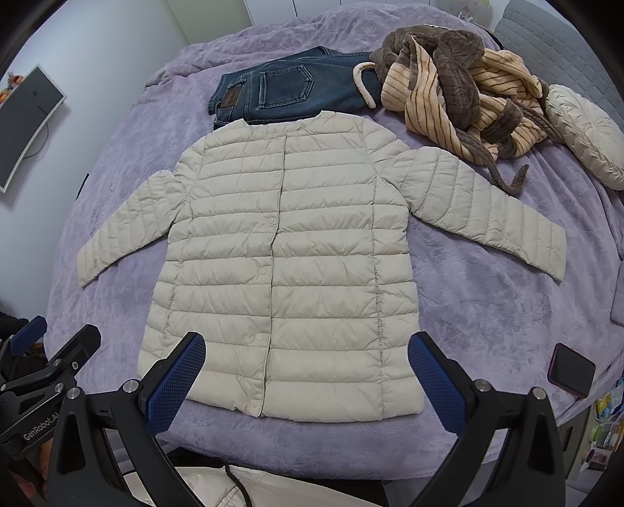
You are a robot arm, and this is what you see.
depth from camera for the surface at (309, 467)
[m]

0.245 m from the camera.

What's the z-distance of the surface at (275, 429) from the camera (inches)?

Somewhere near 10.6 in.

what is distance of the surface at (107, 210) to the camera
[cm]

Around 48.3 cm.

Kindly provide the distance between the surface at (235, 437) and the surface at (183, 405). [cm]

Best guess: 9.5 cm.

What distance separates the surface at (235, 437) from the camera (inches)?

That's 10.5 in.

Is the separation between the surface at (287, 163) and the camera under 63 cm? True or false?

true

